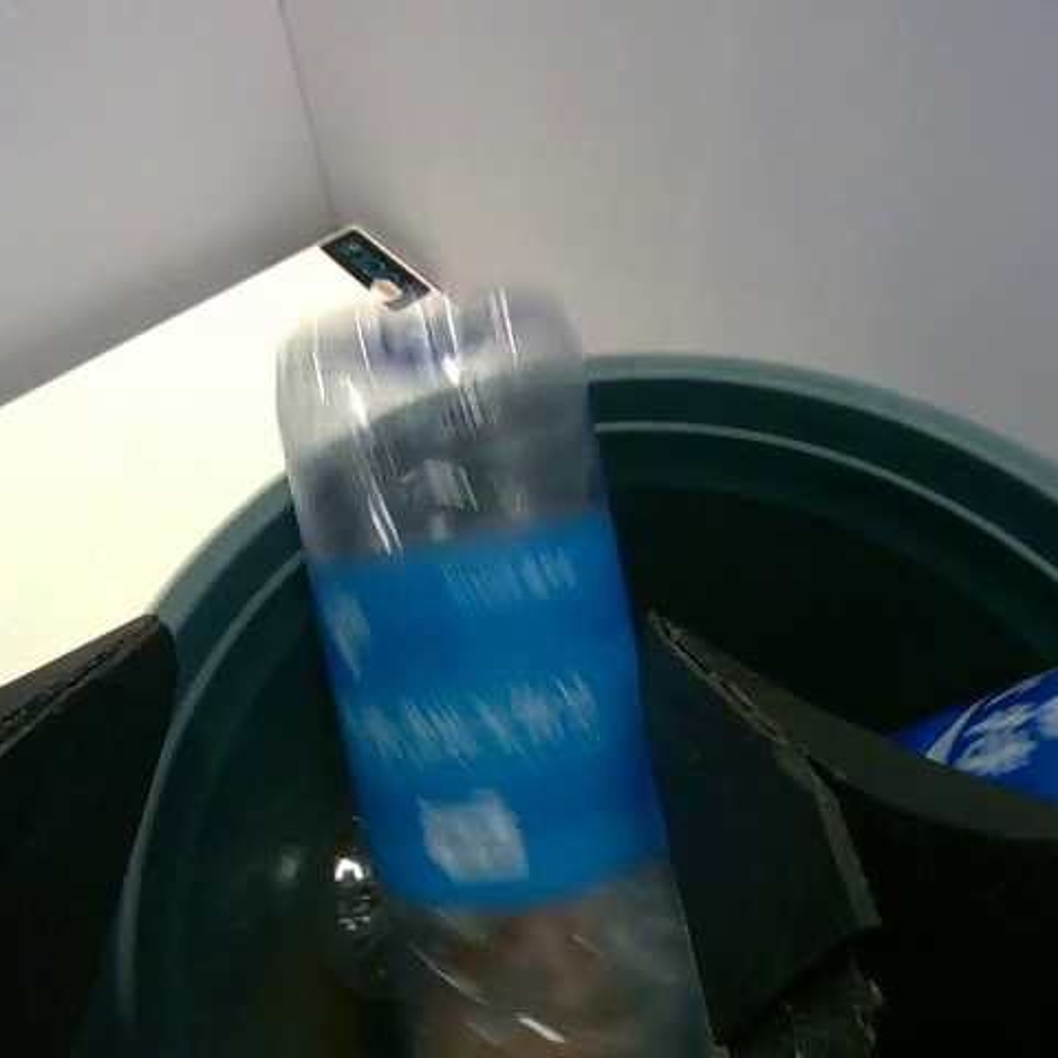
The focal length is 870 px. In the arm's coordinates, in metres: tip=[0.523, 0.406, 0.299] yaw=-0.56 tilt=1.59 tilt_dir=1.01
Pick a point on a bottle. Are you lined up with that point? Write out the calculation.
Bottle: at (448, 490)
Spot straight below the gripper: (414, 680)
Error right in the picture ≈ 0.009 m
Error up in the picture ≈ 0.028 m
Picture right, in the arm's axes = (cos(yaw), sin(yaw)) = (cos(-0.56), sin(-0.56)) = (0.847, -0.531)
Picture up, in the arm's axes = (-sin(yaw), cos(yaw)) = (0.531, 0.847)
Move = error right * picture right + error up * picture up = 0.009 * (0.847, -0.531) + 0.028 * (0.531, 0.847) = (0.022, 0.019) m
Target = tip + move = (0.523, 0.406) + (0.022, 0.019) = (0.545, 0.425) m
Length of the move = sqrt(0.022^2 + 0.019^2) = 0.029 m
Lined up (within 0.02 m)? 0.029 >= 0.02, so no
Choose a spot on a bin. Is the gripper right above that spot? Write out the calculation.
Bin: at (845, 534)
Spot straight below the gripper: (414, 680)
Error right in the picture ≈ 0.102 m
Error up in the picture ≈ 0.054 m
Picture right, in the arm's axes = (cos(yaw), sin(yaw)) = (cos(-0.56), sin(-0.56)) = (0.847, -0.531)
Picture up, in the arm's axes = (-sin(yaw), cos(yaw)) = (0.531, 0.847)
Move = error right * picture right + error up * picture up = 0.102 * (0.847, -0.531) + 0.054 * (0.531, 0.847) = (0.115, -0.008) m
Target = tip + move = (0.523, 0.406) + (0.115, -0.008) = (0.638, 0.398) m
Length of the move = sqrt(0.115^2 + (-0.008)^2) = 0.115 m
Lined up (within 0.02 m)? 0.115 >= 0.02, so no
